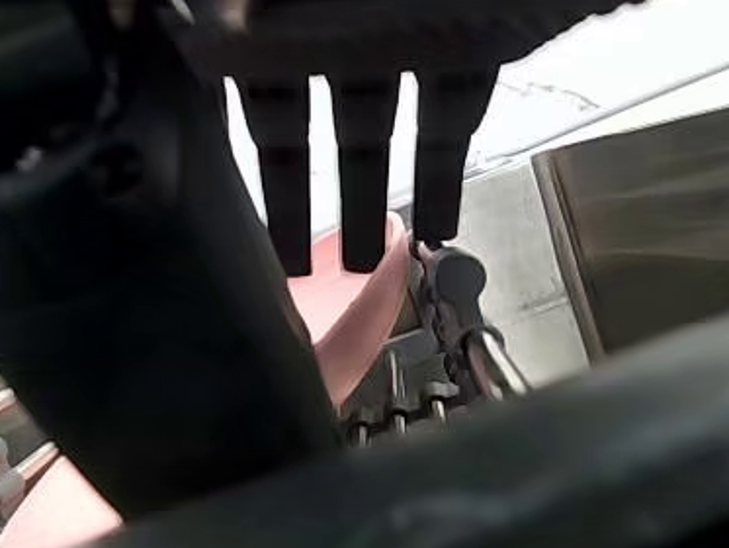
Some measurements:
What's the depth of the spot at [210, 24] in this frame? A rough figure will do.
=> Around 54 millimetres.
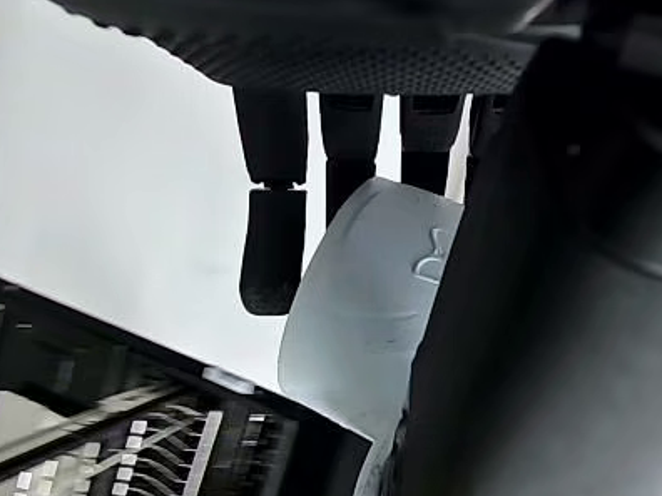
What's the depth of the cup located at [402, 323] in this frame? A rough figure will do.
=> Around 109 millimetres.
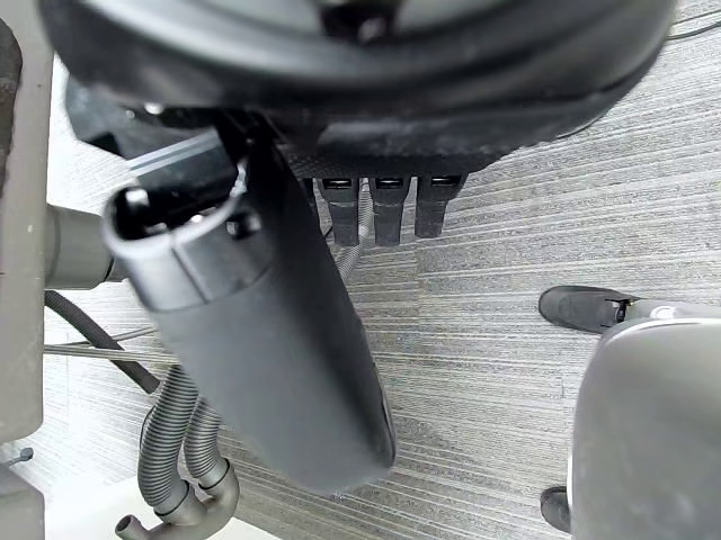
What's the depth of the floor located at [507, 260] in this frame? A rough figure will do.
=> Around 581 millimetres.
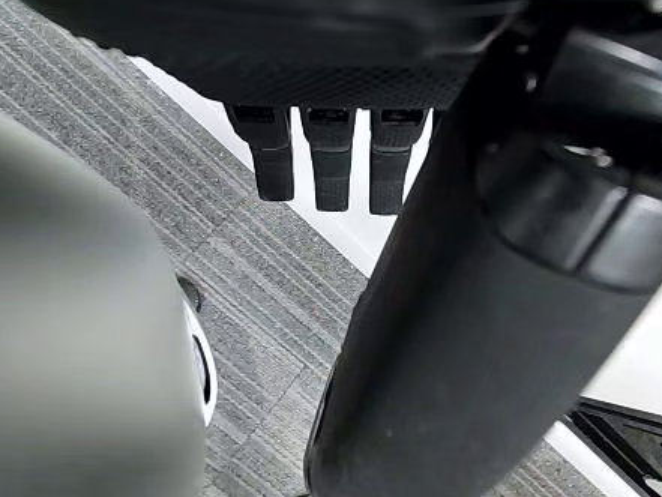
What's the depth of the grey striped floor located at [81, 114] in this frame? A rough figure will do.
=> Around 578 millimetres.
